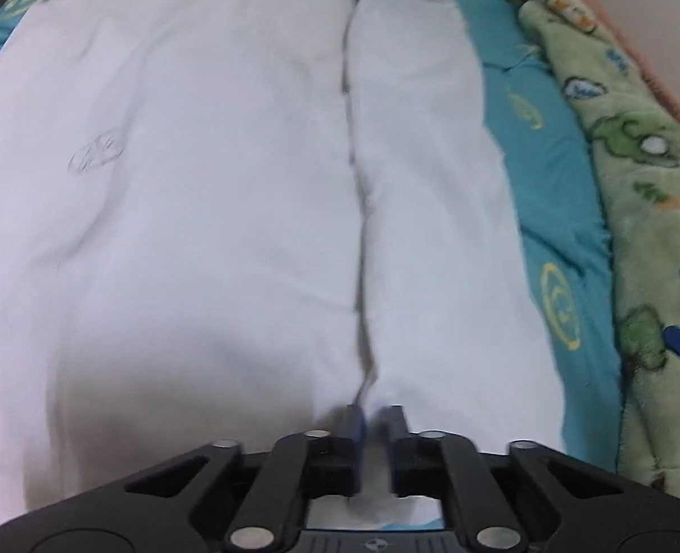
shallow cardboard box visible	N
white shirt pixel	(176, 176)
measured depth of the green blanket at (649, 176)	17 inches
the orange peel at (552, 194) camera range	no orange peel in view
